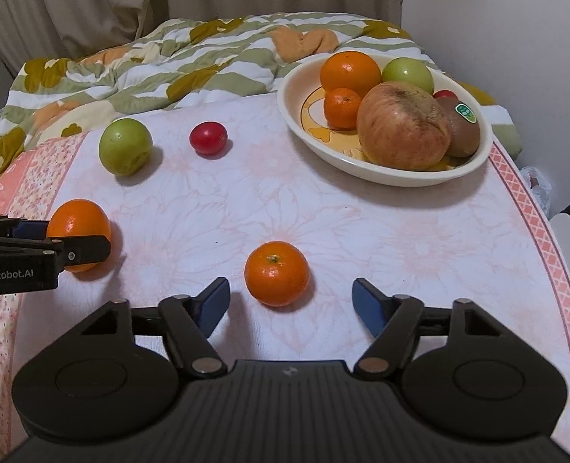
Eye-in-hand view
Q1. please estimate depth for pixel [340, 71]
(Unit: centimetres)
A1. 23.0

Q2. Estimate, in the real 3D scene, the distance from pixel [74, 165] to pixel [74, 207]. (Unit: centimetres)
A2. 14.1

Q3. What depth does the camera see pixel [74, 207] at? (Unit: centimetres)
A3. 16.9

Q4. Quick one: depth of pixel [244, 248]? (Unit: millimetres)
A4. 191

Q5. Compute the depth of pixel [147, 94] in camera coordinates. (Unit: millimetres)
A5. 642

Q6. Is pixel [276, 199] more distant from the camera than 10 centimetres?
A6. yes

